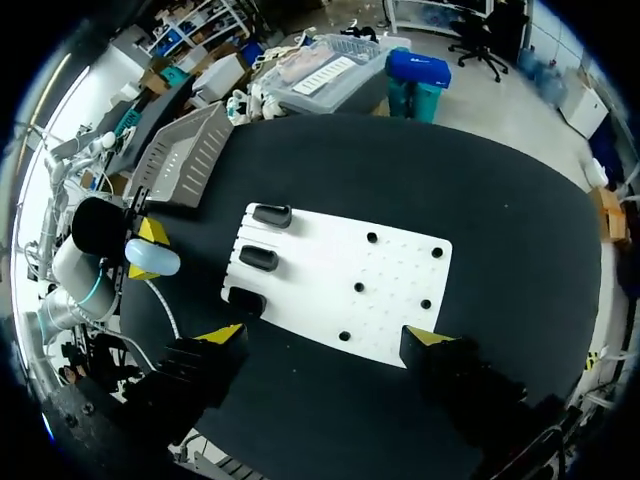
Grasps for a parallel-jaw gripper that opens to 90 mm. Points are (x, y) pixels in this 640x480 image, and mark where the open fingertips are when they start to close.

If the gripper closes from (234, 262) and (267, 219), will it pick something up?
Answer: No

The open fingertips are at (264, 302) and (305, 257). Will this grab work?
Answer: No

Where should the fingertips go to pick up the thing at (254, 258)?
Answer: [[260, 277], [270, 243]]

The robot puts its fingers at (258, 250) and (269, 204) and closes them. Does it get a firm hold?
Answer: No

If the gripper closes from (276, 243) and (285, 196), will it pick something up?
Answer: Yes

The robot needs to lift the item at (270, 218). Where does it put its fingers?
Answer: [[272, 235], [282, 203]]

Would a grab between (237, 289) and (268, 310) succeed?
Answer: No

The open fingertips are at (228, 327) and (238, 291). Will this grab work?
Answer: No

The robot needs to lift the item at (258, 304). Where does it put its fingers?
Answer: [[250, 316], [258, 283]]

